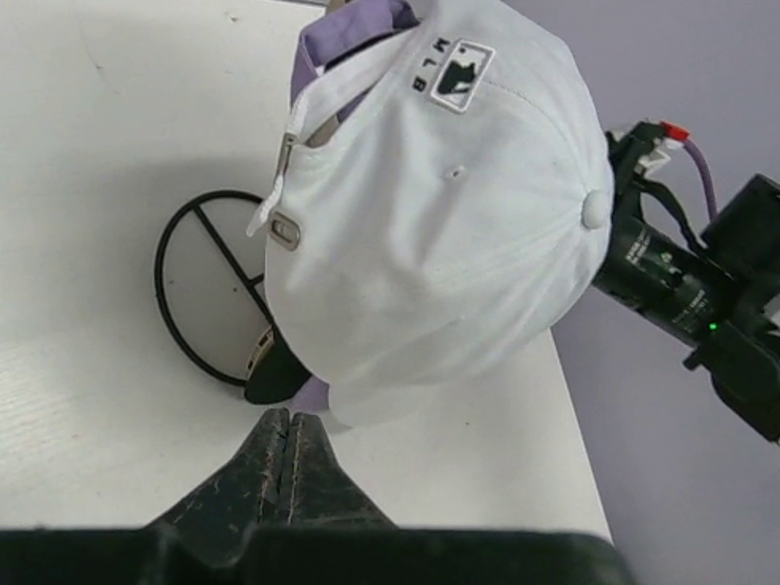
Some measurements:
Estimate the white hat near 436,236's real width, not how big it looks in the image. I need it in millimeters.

163

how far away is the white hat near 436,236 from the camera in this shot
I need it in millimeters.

240

